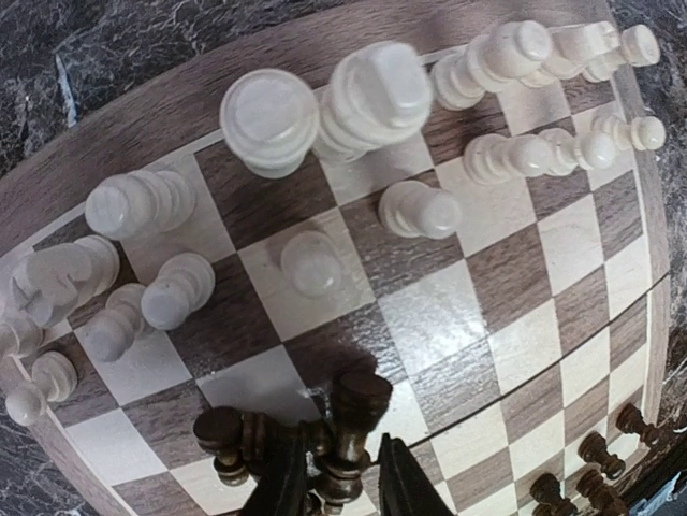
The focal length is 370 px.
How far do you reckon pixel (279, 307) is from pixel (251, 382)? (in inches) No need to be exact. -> roughly 1 in
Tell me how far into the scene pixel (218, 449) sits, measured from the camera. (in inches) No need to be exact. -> roughly 4 in
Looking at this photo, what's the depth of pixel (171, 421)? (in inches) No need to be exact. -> roughly 4 in
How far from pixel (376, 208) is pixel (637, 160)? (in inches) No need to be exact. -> roughly 5 in
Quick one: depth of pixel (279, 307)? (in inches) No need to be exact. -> roughly 4 in
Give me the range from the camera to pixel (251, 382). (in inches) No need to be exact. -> roughly 4 in
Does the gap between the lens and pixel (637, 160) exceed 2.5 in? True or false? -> true
